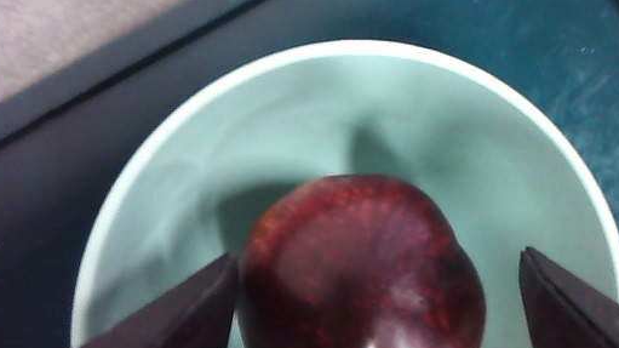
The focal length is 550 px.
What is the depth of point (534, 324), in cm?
11.2
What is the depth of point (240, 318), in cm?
12.3
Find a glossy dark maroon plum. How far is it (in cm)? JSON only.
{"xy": [362, 296], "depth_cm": 11.0}
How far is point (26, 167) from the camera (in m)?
0.164
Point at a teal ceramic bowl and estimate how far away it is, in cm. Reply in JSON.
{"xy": [167, 163], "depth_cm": 12.3}
